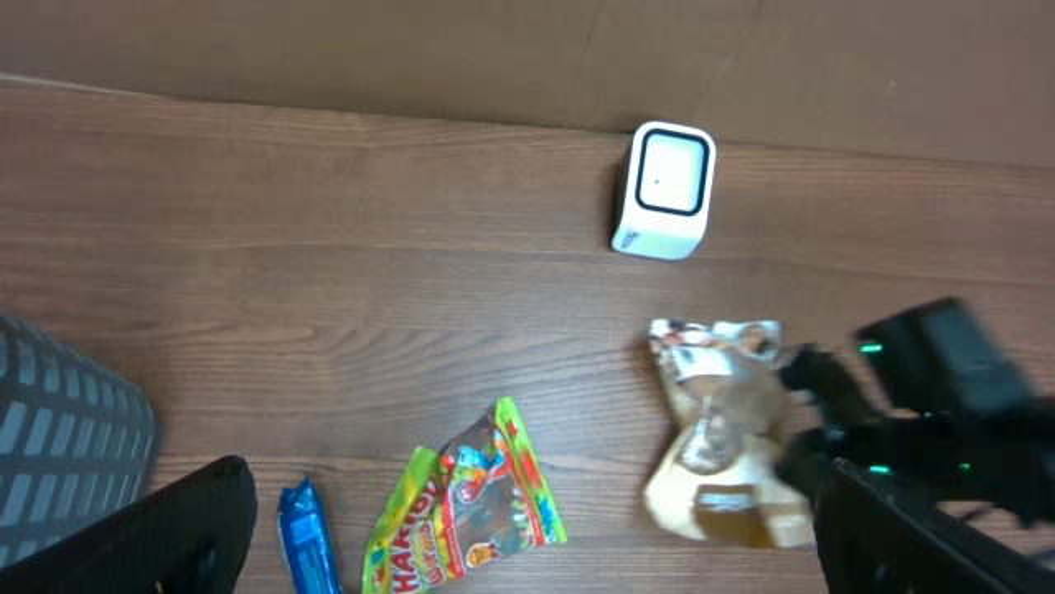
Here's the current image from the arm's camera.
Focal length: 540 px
Set the gripper width for the white barcode scanner: how wide is it?

Maybe 9.3 centimetres.

Can you estimate how long the white barcode scanner is?

Looks like 13.8 centimetres.

Which object lies further away from the lens, the snack pouch near x=470, y=510 or the white barcode scanner?

The white barcode scanner is further.

